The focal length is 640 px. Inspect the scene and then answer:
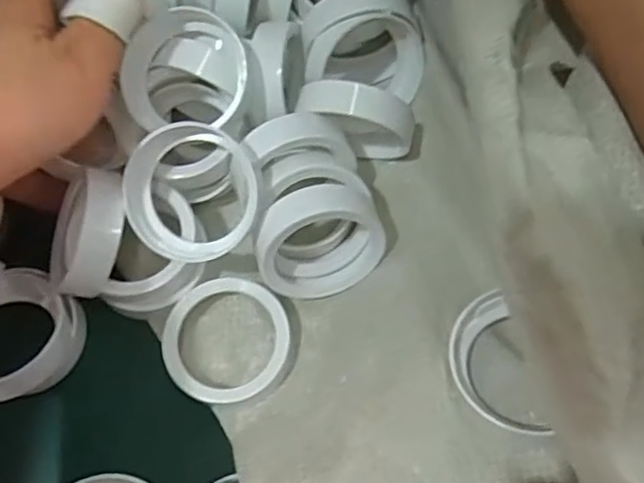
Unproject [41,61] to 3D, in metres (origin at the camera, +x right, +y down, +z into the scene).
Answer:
(-0.093, -0.060, 0.213)

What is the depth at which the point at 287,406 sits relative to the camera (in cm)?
26.3

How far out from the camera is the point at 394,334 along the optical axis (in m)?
0.252

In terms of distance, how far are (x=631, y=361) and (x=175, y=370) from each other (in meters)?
0.175

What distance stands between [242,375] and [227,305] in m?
0.032

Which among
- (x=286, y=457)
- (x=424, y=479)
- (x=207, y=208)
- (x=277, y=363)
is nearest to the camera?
(x=424, y=479)

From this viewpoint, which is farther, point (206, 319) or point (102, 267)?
point (206, 319)

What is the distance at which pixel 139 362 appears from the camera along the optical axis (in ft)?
0.949

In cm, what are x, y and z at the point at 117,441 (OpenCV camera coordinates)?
(-8.8, 8.6, 27.7)

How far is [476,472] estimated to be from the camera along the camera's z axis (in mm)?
211

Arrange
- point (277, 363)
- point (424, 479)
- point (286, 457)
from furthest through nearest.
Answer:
point (277, 363), point (286, 457), point (424, 479)

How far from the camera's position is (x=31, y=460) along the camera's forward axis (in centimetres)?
27.2

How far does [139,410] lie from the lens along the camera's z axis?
0.927ft

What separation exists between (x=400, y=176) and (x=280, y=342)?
98 millimetres

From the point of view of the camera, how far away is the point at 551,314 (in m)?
0.167

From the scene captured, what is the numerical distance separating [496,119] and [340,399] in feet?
0.385

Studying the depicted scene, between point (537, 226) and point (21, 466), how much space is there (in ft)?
0.759

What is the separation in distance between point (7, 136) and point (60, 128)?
21 millimetres

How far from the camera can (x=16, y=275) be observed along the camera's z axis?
0.917 feet

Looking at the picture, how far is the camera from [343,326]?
0.890 feet

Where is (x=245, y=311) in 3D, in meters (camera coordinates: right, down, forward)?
(-0.034, 0.031, 0.288)

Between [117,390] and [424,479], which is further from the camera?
[117,390]

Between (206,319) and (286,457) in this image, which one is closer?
(286,457)
